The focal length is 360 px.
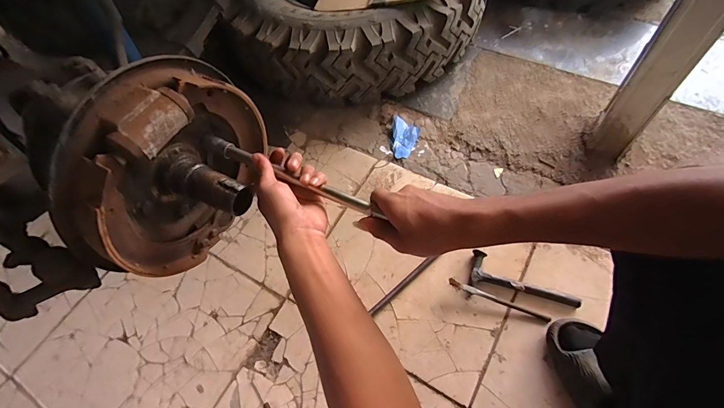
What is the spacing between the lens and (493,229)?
1.079 ft

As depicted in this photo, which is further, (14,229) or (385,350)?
(14,229)

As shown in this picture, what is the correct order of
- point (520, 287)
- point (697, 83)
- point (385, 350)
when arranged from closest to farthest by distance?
point (385, 350), point (520, 287), point (697, 83)

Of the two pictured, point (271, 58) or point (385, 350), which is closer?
point (385, 350)

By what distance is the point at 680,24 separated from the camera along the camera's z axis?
541 mm

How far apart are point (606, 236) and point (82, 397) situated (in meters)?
0.89

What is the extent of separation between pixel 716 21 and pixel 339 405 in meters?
0.72

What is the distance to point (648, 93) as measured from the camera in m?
0.65

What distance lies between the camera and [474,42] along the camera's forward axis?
102.6cm

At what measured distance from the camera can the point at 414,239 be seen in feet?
1.21

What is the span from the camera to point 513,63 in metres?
0.98

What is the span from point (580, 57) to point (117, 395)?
1.32 m

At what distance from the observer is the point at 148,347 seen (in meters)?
0.73

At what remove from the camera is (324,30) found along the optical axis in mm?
842

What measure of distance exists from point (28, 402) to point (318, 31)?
94.1cm

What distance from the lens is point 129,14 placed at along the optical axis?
3.458ft

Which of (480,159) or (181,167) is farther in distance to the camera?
(480,159)

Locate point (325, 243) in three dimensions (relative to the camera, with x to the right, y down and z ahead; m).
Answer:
(-0.041, 0.044, 0.407)

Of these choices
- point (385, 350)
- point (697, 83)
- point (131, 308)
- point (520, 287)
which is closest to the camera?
point (385, 350)

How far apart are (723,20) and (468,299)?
0.57m

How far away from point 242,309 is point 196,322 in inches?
3.75

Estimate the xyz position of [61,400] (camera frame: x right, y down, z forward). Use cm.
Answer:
(-55.9, 36.5, 68.7)

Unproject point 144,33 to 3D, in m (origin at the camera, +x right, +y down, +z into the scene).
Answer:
(-0.657, -0.514, 1.105)
